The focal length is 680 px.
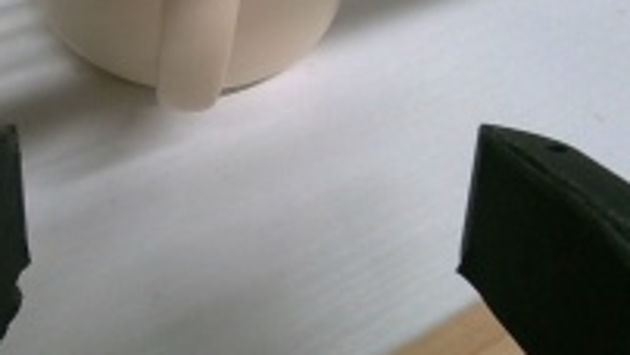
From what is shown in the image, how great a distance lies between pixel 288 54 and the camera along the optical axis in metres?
0.169

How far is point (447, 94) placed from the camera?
19.0 cm

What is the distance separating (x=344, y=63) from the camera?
188 mm

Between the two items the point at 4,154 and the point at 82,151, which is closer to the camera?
the point at 4,154

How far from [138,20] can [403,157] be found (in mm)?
75

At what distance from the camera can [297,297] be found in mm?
152

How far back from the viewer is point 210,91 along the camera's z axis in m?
0.127

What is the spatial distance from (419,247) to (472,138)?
0.120 feet

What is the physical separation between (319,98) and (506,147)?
86 mm

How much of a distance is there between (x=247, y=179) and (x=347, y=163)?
2.6 cm

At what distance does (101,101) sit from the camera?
6.43 inches

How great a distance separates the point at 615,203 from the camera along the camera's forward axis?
0.085 meters

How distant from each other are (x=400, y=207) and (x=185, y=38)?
7.5cm

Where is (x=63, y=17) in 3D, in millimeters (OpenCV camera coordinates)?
(-60, -39, 153)

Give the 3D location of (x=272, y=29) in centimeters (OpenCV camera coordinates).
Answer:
(-1.0, -3.4, 15.5)

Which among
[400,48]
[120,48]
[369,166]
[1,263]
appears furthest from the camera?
[400,48]

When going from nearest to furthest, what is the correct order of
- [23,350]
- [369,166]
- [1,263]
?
[1,263] → [23,350] → [369,166]

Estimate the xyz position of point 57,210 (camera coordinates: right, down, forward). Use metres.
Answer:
(-0.058, 0.008, 0.147)

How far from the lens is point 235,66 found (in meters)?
0.160

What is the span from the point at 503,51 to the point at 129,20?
11.0 centimetres

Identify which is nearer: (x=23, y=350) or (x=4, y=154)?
(x=4, y=154)

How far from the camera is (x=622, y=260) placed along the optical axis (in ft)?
0.260

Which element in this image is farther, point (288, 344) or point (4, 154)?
point (288, 344)
